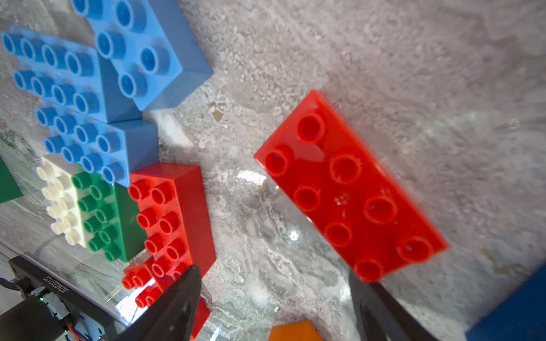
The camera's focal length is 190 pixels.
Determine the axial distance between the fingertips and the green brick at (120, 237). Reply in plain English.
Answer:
Depth-wise, along the approach, the green brick at (120, 237) lies in front of the fingers by 3.1cm.
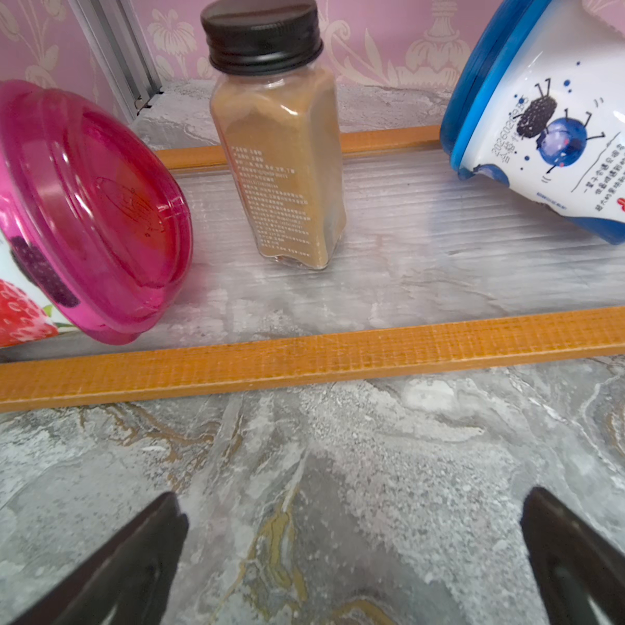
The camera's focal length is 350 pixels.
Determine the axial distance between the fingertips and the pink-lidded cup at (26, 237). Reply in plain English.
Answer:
Depth-wise, along the approach, the pink-lidded cup at (26, 237) lies in front of the fingers by 5.2cm.
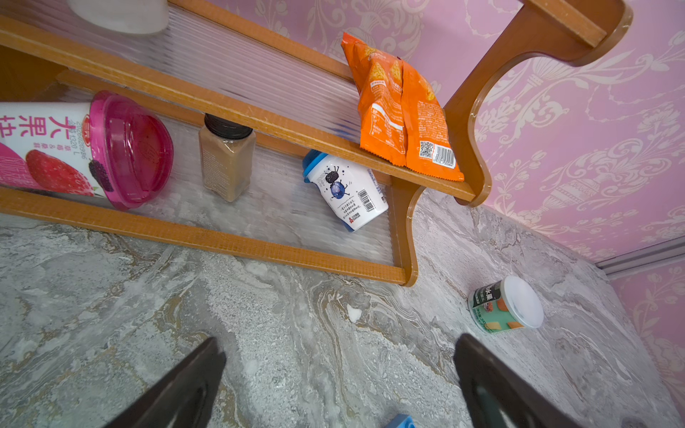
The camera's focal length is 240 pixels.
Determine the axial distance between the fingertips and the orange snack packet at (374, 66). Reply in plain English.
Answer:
Depth-wise, along the approach, the orange snack packet at (374, 66) lies in front of the fingers by 19.2cm.
